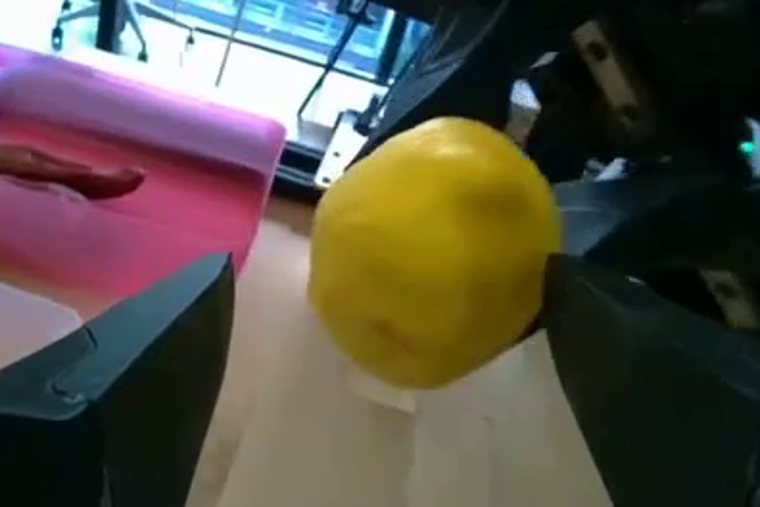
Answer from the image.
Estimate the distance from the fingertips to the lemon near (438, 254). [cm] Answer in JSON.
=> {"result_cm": 1.1}
